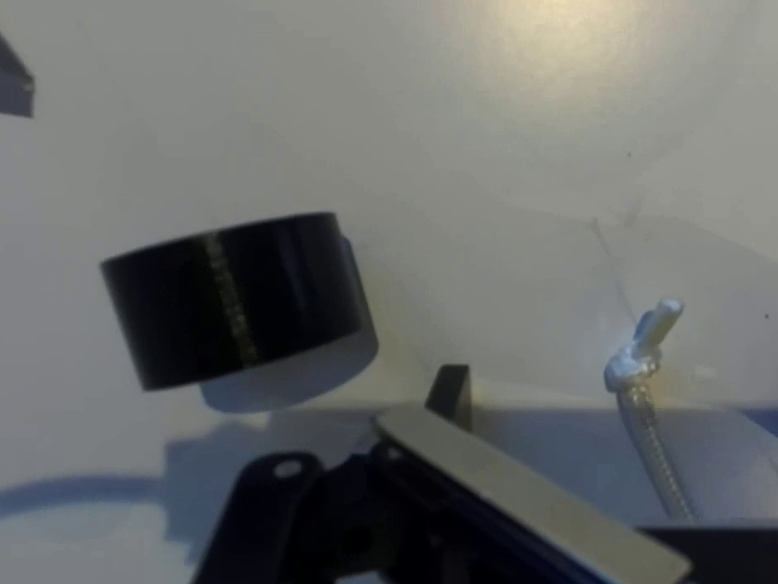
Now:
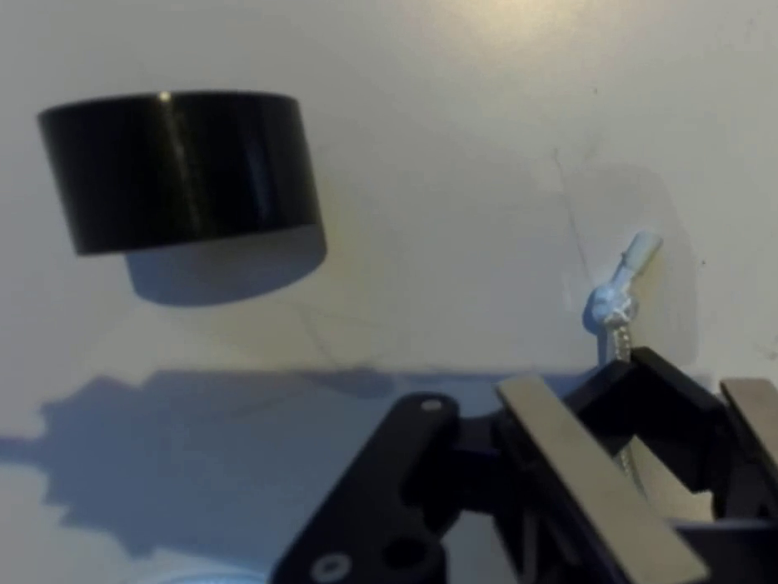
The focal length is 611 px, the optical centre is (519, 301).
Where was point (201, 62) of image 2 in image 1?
[246, 180]
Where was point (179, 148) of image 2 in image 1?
[224, 284]
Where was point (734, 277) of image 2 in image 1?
out of view
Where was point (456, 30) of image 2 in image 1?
[481, 115]
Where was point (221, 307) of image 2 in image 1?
[286, 409]
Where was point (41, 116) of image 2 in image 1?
[103, 264]
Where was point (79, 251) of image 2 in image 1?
[145, 386]
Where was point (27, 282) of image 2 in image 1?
[111, 403]
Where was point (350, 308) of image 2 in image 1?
[407, 398]
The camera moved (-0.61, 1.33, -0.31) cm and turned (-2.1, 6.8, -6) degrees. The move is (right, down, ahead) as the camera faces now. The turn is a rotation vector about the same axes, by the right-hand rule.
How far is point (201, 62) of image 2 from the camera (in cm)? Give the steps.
Same point in image 1: (246, 180)
Lens distortion: small
With the camera's turn undone = (246, 180) rotated by (2.1, -6.8, 6) degrees = (168, 114)
Parallax in y = 114 - 62 = 52 px
Pixels from centre = 114 - 301 = -187 px
Depth = (focal length · move down - pixels from centre · move ahead) / parallax = (611 · 1.33 - (-187) · (-0.31)) / 52 = (812.63 - 57.97) / 52 = 754.66 / 52 = 14.5 cm
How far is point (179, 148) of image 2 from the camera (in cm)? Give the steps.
Same point in image 1: (224, 284)
Lens distortion: small
With the camera's turn undone = (224, 284) rotated by (2.1, -6.8, 6) degrees = (133, 223)
Parallax in y = 223 - 148 = 75 px
Pixels from centre = 223 - 301 = -78 px
Depth = (focal length · move down - pixels from centre · move ahead) / parallax = (611 · 1.33 - (-78) · (-0.31)) / 75 = (812.63 - 24.18) / 75 = 788.45 / 75 = 10.5 cm
